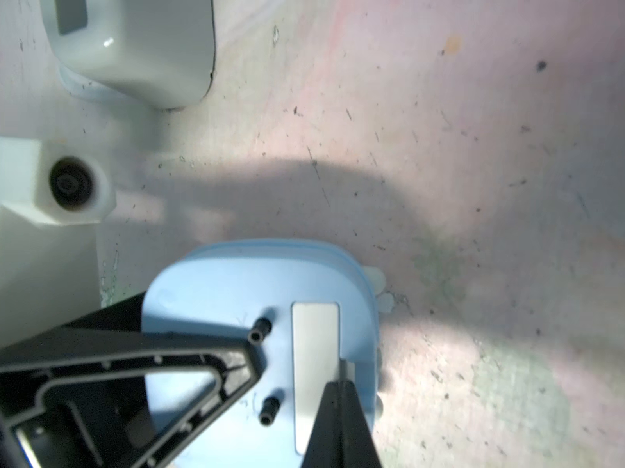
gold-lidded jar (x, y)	no gold-lidded jar in view
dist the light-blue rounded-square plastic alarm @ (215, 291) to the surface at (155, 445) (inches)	2
